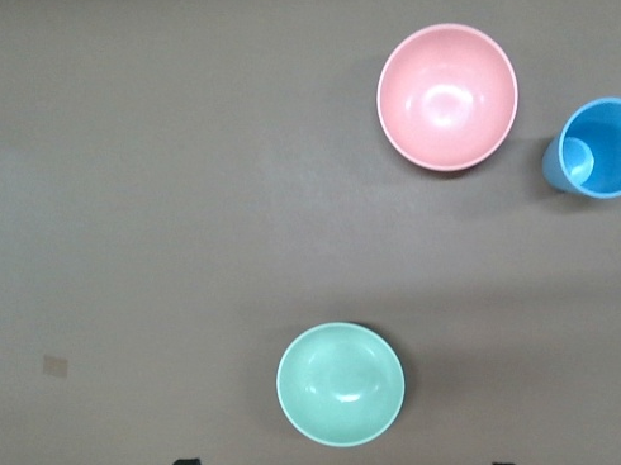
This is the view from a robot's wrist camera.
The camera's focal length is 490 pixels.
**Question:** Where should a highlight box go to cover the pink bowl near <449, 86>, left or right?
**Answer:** right

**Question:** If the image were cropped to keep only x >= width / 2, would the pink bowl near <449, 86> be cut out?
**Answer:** no

